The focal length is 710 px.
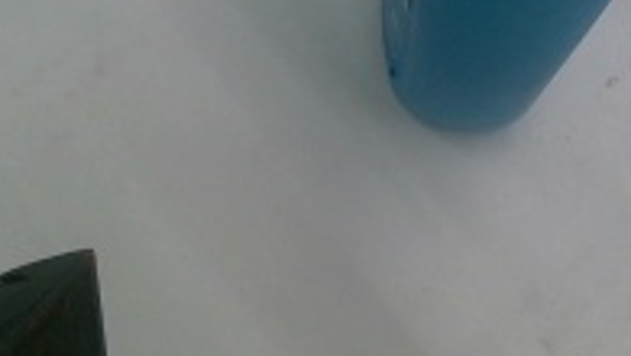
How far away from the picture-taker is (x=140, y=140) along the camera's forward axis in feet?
0.797

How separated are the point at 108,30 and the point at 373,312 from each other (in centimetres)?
13.1

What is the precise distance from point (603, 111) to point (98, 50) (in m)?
0.170

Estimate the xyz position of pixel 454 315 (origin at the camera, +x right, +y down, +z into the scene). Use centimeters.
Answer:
(4.5, 4.4, 22.2)

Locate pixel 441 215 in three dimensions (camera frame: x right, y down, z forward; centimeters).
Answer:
(4.1, 1.2, 22.7)

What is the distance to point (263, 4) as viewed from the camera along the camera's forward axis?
24.4 centimetres

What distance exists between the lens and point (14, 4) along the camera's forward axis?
0.838ft

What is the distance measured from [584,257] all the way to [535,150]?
1.49 inches

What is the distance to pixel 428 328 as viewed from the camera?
22.2 centimetres

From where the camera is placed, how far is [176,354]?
0.757 feet

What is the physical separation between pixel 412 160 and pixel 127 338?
0.364 ft

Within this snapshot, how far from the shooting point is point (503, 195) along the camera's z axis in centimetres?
22.6

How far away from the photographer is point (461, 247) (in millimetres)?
225

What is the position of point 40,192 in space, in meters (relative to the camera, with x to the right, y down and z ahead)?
(-0.093, 0.005, 0.244)

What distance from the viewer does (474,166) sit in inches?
8.98

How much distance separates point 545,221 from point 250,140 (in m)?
0.100

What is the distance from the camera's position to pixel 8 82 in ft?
0.824

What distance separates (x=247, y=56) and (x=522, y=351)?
0.434 feet
